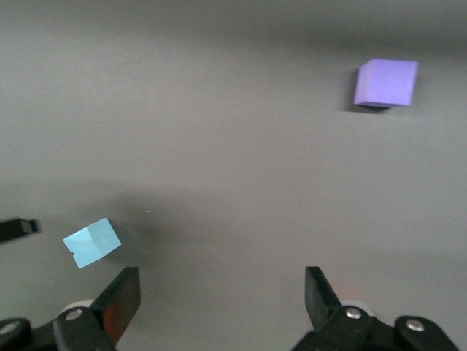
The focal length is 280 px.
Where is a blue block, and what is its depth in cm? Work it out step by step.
Position in the image: (96, 240)
Opposite edges: (84, 228), (101, 258)
Apparent span = √((101 - 84)² + (258 - 228)²) = 34 px
Real span ≈ 6.3 cm
Distance from the camera = focal length · real span / apparent span = 280 · 6.3 / 34 = 51.9 cm
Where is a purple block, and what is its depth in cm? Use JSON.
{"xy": [387, 80], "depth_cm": 40.5}
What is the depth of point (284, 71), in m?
0.472
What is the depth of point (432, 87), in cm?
45.0
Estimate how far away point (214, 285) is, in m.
0.554
